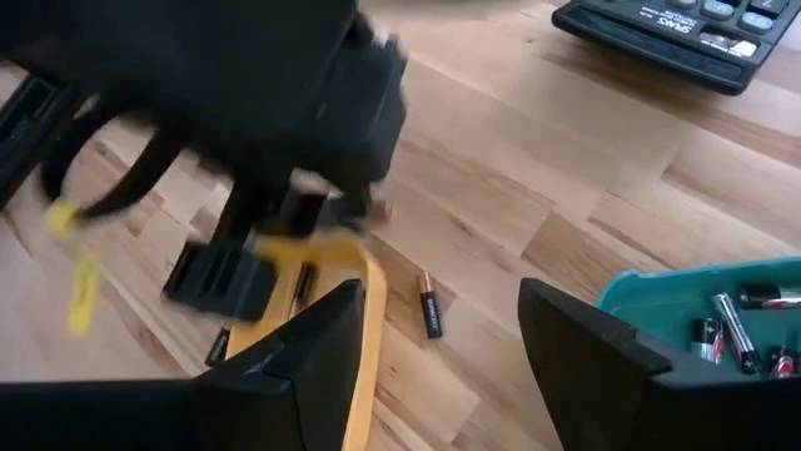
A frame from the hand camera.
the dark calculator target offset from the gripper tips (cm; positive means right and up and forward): [17, 8, 17]
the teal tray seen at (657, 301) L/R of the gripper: right
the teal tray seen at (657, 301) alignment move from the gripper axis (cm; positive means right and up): [13, -7]
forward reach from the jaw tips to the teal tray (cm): 11
